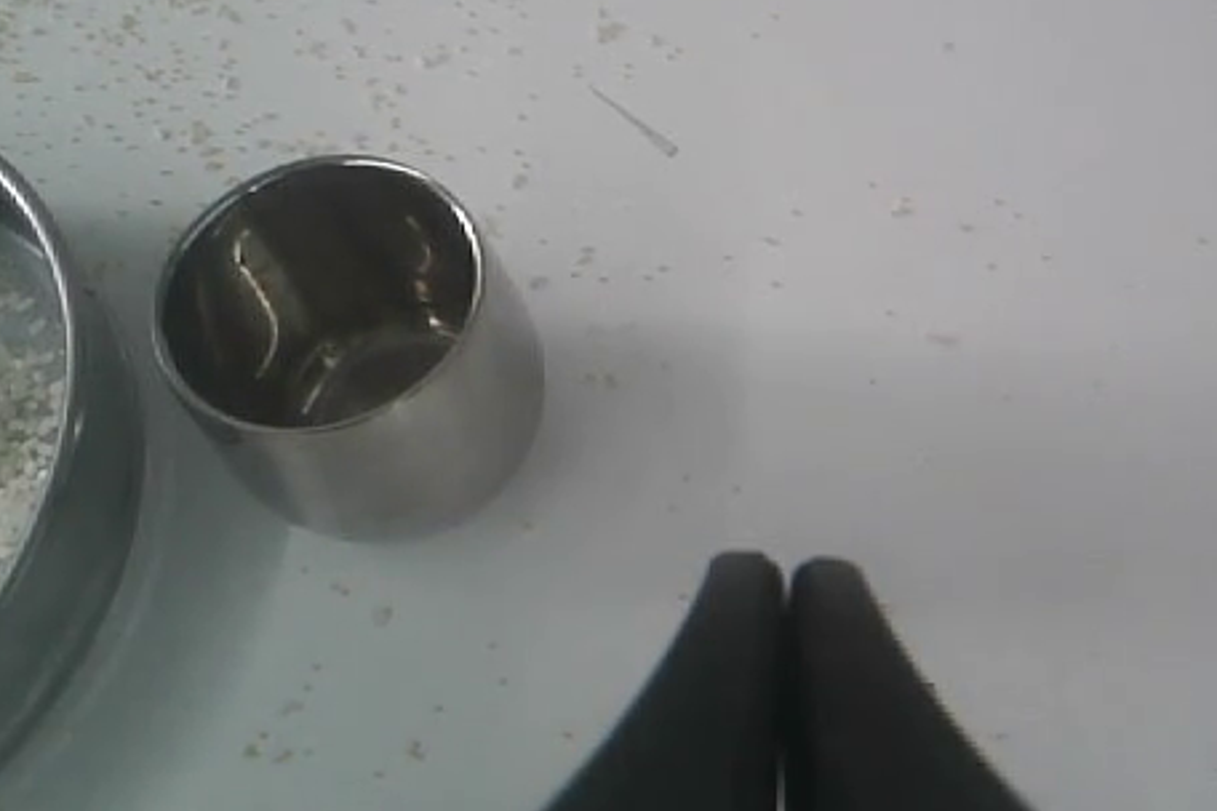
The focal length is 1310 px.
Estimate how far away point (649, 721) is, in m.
0.091
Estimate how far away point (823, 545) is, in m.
0.349
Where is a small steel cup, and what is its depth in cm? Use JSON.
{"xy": [345, 342], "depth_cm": 36.5}
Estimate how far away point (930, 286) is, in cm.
38.8
